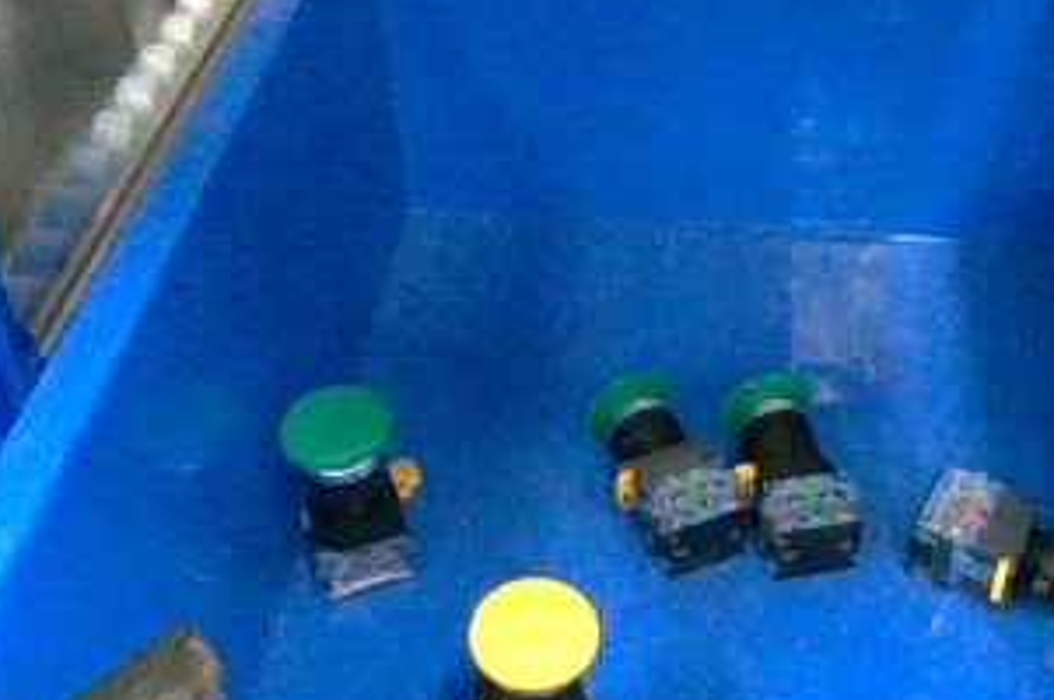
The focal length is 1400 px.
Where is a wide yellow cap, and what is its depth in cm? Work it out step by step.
Location: (537, 635)
Endpoints: (470, 637), (600, 637)
Span in the image = 600 - 470 = 130 px
True span ≈ 4.0 cm
Depth = focal length × true span / span in the image = 1400 × 4.0 / 130 = 43.1 cm
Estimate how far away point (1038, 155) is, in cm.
66.6
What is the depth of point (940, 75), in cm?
64.9
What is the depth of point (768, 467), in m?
0.54
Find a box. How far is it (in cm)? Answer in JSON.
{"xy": [530, 145], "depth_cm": 68.4}
